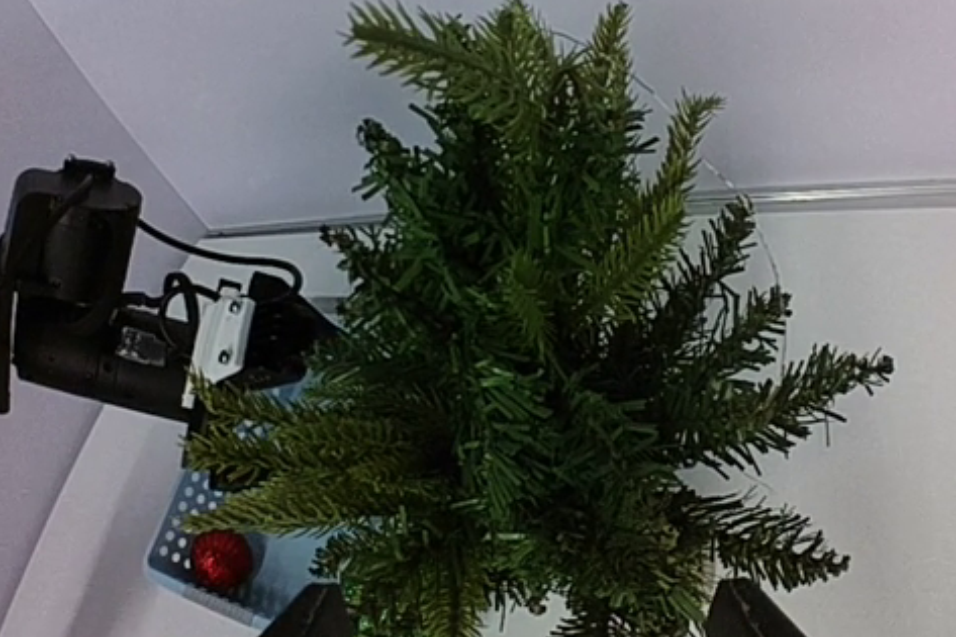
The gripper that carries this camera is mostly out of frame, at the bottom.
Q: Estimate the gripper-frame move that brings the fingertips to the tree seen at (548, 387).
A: 0.7 centimetres right / 4.1 centimetres down / 11.4 centimetres forward.
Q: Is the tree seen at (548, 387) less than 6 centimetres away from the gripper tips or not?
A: Nope.
